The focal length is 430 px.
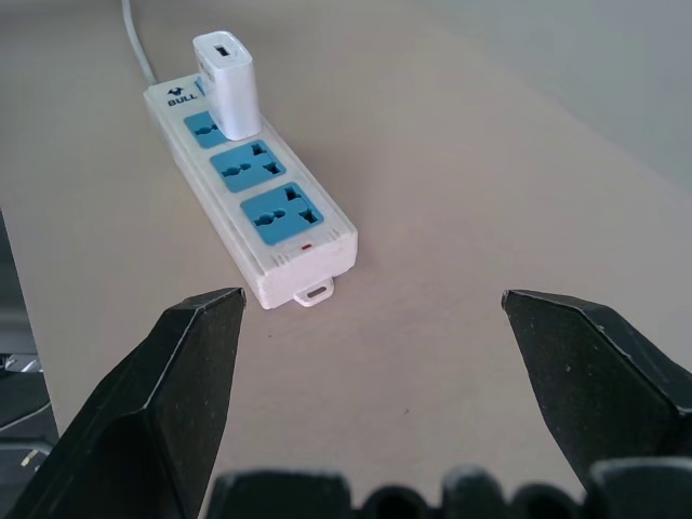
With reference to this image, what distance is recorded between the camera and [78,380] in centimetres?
19.7

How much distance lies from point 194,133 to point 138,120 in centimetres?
8.6

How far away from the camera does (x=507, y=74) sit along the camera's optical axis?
1.204ft

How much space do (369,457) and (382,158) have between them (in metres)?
0.195

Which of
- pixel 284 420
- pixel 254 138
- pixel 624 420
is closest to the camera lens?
pixel 624 420

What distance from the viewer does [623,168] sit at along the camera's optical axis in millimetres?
307

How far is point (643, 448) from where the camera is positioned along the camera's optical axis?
62mm

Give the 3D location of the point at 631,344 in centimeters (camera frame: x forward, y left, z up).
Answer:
(6.7, -4.6, -1.4)

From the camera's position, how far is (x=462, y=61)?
37.6 cm

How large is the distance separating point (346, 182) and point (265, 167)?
63 mm

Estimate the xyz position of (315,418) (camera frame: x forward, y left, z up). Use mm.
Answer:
(195, 11, -73)

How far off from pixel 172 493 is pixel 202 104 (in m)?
0.252

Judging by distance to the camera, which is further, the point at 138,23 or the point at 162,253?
the point at 138,23

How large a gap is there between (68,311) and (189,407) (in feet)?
0.616

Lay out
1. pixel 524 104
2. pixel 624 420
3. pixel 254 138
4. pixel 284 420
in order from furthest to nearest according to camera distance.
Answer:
pixel 524 104
pixel 254 138
pixel 284 420
pixel 624 420

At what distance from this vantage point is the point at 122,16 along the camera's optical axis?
384mm

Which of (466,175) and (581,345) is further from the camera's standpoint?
(466,175)

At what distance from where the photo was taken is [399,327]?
225 mm

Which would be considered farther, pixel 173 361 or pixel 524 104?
pixel 524 104

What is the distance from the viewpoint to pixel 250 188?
0.229 metres

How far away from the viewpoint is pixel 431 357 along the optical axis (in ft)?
0.705

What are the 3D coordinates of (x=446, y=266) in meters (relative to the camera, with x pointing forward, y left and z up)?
(0.249, -0.062, -0.004)
